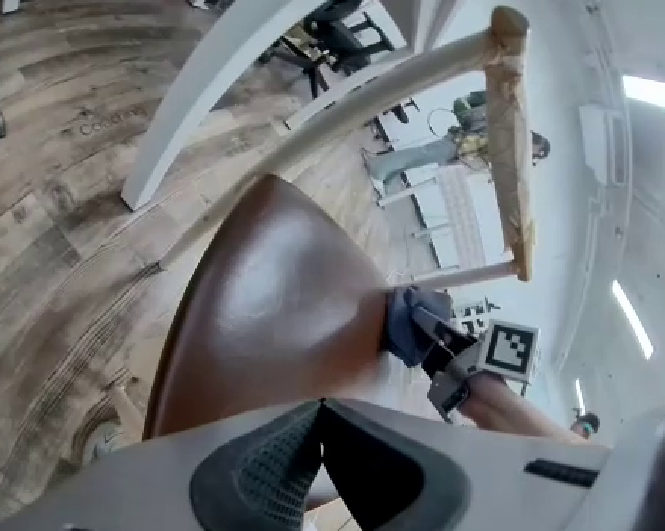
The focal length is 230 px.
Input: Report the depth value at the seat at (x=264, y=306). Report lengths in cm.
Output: Approximately 17.6 centimetres
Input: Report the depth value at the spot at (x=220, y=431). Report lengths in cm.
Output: Approximately 6.6 centimetres
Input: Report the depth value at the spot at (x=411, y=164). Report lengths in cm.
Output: Approximately 184.6 centimetres
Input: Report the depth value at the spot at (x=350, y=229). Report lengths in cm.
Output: Approximately 136.0 centimetres
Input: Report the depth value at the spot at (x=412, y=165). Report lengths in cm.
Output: Approximately 186.5 centimetres
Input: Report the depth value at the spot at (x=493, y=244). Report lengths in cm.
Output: Approximately 337.1 centimetres
